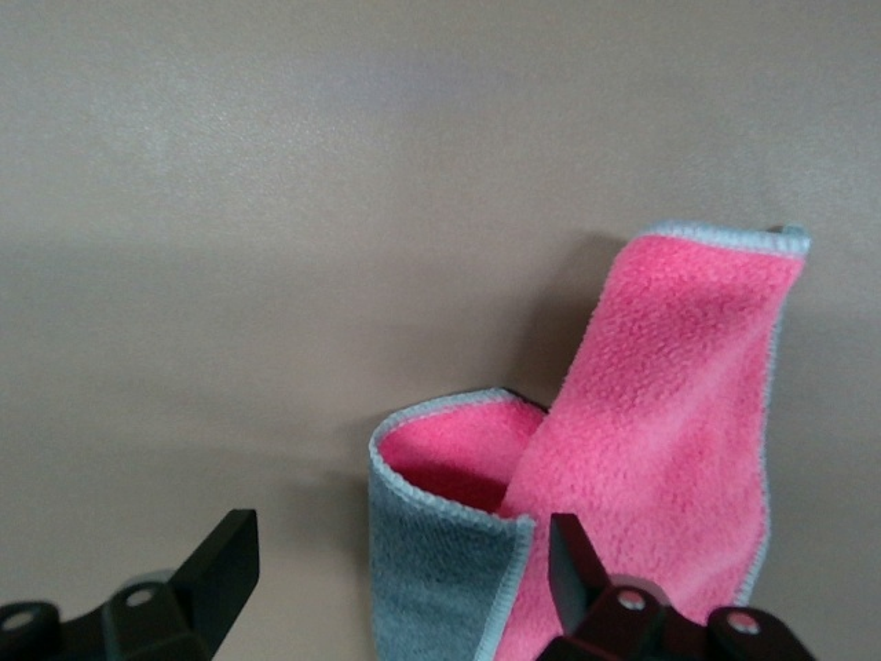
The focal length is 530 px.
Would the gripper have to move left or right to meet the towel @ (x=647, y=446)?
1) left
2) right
2
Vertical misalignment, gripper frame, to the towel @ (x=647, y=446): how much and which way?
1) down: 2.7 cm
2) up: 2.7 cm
2
